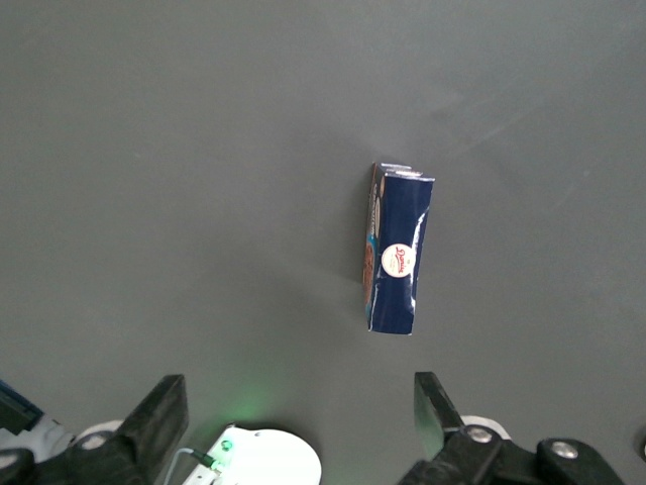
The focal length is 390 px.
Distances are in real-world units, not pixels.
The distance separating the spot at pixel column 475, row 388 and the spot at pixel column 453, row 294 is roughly 14.1cm.
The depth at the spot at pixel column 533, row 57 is 41.1cm.
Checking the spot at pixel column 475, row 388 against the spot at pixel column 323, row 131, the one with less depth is the spot at pixel column 323, row 131.
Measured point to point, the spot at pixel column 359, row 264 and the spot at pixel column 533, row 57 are 29.2cm apart.
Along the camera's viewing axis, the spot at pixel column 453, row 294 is 48.6cm out.
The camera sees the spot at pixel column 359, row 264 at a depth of 48.0cm.
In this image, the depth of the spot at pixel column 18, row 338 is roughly 52.4cm.
